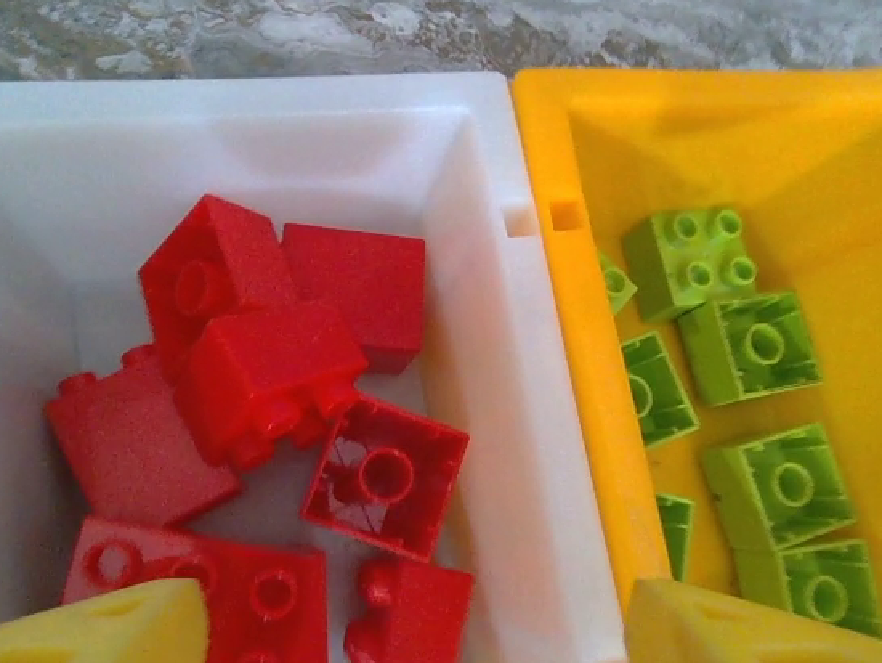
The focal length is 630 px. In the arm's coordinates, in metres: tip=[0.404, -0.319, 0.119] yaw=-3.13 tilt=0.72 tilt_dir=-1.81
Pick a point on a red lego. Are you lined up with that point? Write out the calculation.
Red lego: pixel (384, 482)
Going straight down, the gripper lands at: (357, 583)
Offset right in the image ≈ 0.004 m
Offset up in the image ≈ 0.024 m
Image right, in the arm's axes = (cos(yaw), sin(yaw)) = (cos(-3.13), sin(-3.13)) = (-1.000, -0.012)
Image up, in the arm's axes = (-sin(yaw), cos(yaw)) = (0.012, -1.000)
Move = offset right * image right + offset up * image up = 0.004 * (-1.000, -0.012) + 0.024 * (0.012, -1.000) = (-0.004, -0.024) m
New position = tip + move = (0.404, -0.319) + (-0.004, -0.024) = (0.400, -0.343) m
Length of the move = sqrt((-0.004)^2 + (-0.024)^2) = 0.024 m
Lined up (within 0.02 m)? 0.024 >= 0.02, so no
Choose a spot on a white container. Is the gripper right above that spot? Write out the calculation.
White container: pixel (34, 193)
Going straight down, the gripper lands at: (357, 583)
Offset right in the image ≈ -0.073 m
Offset up in the image ≈ 0.080 m
Image right, in the arm's axes = (cos(yaw), sin(yaw)) = (cos(-3.13), sin(-3.13)) = (-1.000, -0.012)
Image up, in the arm's axes = (-sin(yaw), cos(yaw)) = (0.012, -1.000)
Move = offset right * image right + offset up * image up = -0.073 * (-1.000, -0.012) + 0.080 * (0.012, -1.000) = (0.074, -0.079) m
New position = tip + move = (0.404, -0.319) + (0.074, -0.079) = (0.478, -0.398) m
Length of the move = sqrt(0.074^2 + (-0.079)^2) = 0.108 m
Lined up (within 0.02 m)? 0.108 >= 0.02, so no
